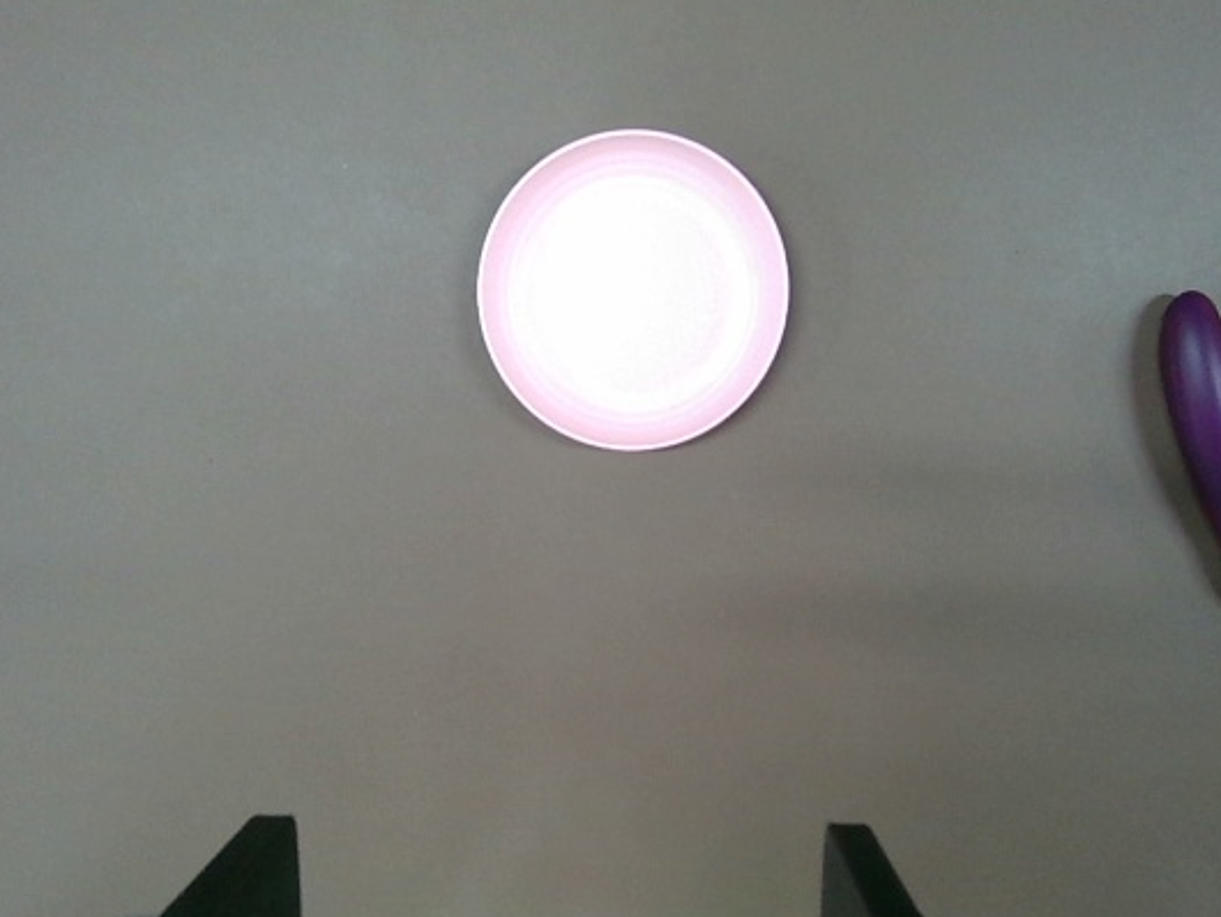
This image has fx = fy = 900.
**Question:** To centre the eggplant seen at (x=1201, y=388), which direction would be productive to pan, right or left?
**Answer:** right

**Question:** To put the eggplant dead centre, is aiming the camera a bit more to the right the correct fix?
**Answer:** yes

